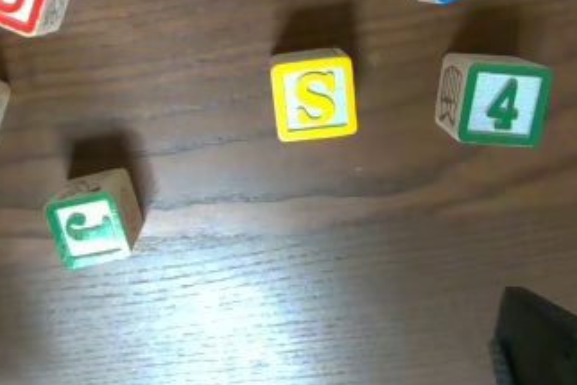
In which direction and by how much should the end effector translate sideways to align with the green-faced cube at [495, 86]? Roughly is fine. Spell it out. right: ten centimetres
In which direction and by how much should the end effector translate sideways to align with the yellow cube at [312, 76]? Roughly is fine. Spell it out. right: four centimetres
How much more forward travel do the fingers need to be level with the yellow cube at [312, 76]? Roughly is fine. Spell it out. thirteen centimetres
